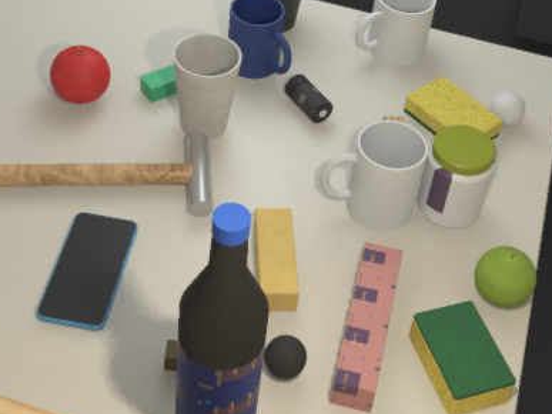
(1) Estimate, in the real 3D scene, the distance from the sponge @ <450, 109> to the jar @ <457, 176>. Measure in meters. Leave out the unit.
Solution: 0.18
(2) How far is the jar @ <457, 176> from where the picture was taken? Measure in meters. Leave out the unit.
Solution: 1.20
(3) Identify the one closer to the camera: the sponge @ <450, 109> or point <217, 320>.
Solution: point <217, 320>
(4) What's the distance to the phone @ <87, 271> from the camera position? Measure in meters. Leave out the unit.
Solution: 1.17
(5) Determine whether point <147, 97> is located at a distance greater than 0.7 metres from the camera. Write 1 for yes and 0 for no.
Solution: 1
